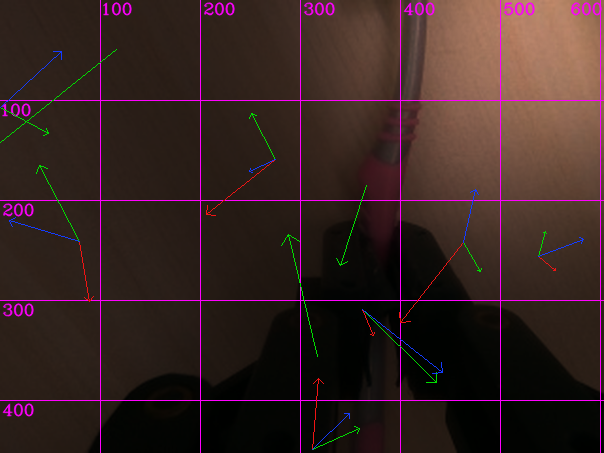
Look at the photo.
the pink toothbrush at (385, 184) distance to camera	8.5 centimetres.
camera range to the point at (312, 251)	11.3 centimetres.
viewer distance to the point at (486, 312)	6.7 centimetres.
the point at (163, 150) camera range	10.7 centimetres.
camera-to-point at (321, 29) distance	10.0 centimetres.
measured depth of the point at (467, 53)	10.1 centimetres.
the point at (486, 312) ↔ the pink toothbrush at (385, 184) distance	3.3 centimetres.
